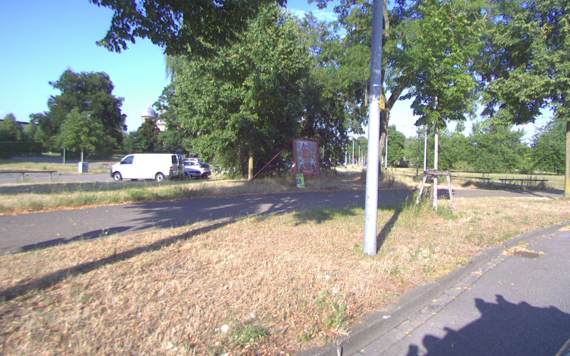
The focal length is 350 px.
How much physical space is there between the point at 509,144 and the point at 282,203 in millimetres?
58376

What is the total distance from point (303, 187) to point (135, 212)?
8.26m

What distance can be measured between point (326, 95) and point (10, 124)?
8564 centimetres

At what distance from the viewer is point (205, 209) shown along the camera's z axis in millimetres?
9541

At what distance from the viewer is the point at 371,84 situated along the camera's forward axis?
17.7 feet

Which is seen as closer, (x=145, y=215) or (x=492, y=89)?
(x=145, y=215)

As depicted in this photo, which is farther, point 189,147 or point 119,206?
point 189,147

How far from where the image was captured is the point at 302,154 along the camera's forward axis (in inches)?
675

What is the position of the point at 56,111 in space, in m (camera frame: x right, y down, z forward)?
(-40.12, -11.22, 63.25)

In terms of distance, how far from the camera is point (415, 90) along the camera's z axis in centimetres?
921

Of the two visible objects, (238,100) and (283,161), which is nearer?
(238,100)

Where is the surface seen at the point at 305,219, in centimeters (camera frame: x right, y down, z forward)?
(47, 93, 822)

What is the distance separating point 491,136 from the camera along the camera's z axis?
5691cm

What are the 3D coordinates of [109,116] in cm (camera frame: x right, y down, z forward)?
(-3450, -1180, 7054)

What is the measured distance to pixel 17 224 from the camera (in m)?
6.98

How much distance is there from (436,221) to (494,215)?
3057 millimetres

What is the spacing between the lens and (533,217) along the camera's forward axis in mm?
9456

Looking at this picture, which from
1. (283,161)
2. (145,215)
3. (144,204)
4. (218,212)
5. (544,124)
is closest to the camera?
(145,215)

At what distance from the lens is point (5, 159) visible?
126 ft

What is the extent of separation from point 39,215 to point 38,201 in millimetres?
1510

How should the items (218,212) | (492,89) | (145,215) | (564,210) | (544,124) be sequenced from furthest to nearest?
(544,124)
(492,89)
(564,210)
(218,212)
(145,215)

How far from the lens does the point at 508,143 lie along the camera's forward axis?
5613cm

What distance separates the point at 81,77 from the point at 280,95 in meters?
64.9
